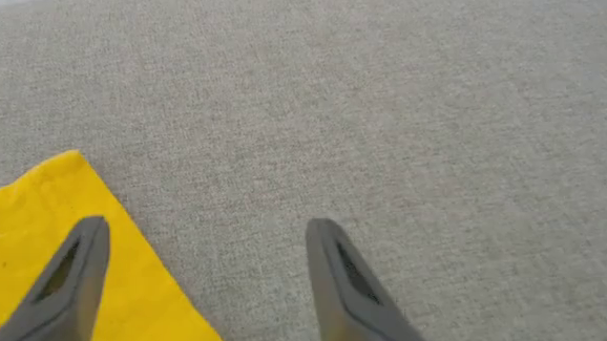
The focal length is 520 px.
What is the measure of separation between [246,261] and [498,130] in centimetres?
10.4

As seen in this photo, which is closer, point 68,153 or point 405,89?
point 68,153

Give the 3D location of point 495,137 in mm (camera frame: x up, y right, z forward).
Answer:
(11, 65, 195)

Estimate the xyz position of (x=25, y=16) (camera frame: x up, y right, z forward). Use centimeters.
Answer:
(8.1, -14.4, 24.9)

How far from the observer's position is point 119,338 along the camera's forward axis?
0.418 ft

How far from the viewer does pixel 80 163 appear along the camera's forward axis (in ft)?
0.538

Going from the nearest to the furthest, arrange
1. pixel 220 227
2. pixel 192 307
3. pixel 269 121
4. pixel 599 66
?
pixel 192 307 < pixel 220 227 < pixel 269 121 < pixel 599 66

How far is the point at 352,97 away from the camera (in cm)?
20.4

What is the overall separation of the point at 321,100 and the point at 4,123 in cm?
12.3

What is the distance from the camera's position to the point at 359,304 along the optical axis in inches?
3.44

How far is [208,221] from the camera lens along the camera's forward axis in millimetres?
159

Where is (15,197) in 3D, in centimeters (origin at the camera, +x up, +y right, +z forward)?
(-0.9, -9.2, 15.4)

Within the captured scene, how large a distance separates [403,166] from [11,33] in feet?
0.643

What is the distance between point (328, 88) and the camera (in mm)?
207

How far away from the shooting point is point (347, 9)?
0.823 ft

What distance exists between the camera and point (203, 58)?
21.9 centimetres

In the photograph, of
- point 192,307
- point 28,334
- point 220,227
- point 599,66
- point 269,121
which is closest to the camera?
point 28,334

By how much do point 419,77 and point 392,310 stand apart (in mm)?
144

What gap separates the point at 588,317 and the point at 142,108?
15.6 cm

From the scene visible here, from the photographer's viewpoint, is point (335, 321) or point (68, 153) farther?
point (68, 153)

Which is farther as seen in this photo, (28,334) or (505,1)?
(505,1)

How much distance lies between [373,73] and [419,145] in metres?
0.042

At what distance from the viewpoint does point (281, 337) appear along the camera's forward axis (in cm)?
13.7
